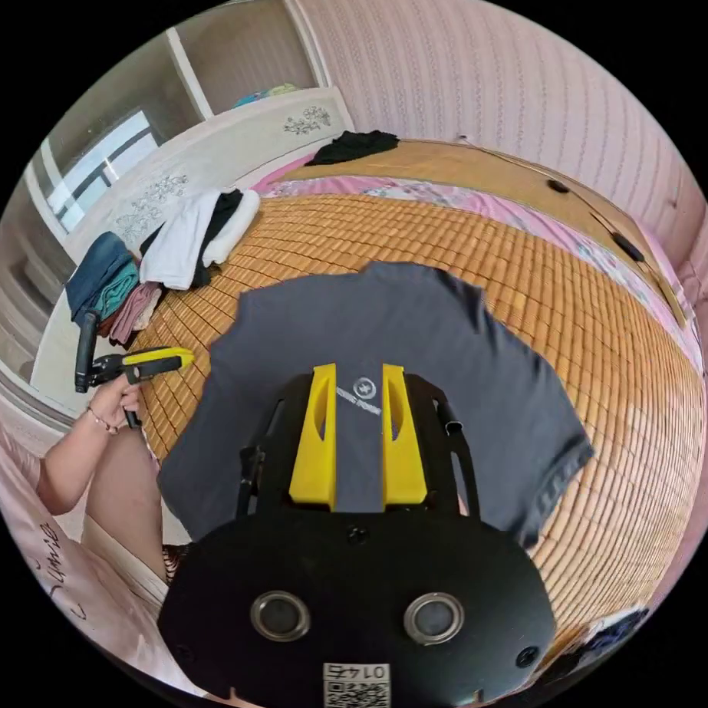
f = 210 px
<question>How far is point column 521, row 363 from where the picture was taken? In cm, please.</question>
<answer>~22.9 centimetres</answer>
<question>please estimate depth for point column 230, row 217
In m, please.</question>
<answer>~0.472 metres</answer>
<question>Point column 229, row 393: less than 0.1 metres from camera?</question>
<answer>no</answer>
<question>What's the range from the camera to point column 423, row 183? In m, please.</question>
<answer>~0.545 metres</answer>
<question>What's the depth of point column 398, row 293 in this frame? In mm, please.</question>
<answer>~327 millimetres</answer>
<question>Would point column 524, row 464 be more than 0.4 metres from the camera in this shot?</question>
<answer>no</answer>
